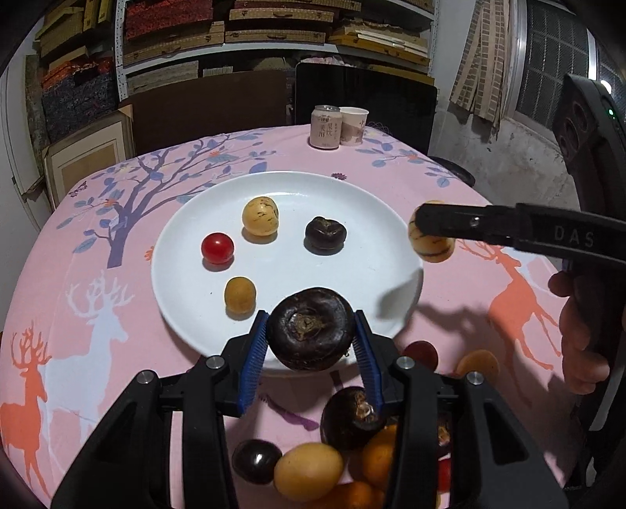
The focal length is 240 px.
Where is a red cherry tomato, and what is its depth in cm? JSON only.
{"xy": [218, 248], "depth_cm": 20.6}
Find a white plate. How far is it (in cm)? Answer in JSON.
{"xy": [376, 269], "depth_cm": 23.3}
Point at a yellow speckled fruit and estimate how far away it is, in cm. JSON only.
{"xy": [433, 249], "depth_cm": 13.4}
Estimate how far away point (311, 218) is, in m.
0.28
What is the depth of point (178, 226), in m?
0.23
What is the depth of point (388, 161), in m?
0.45
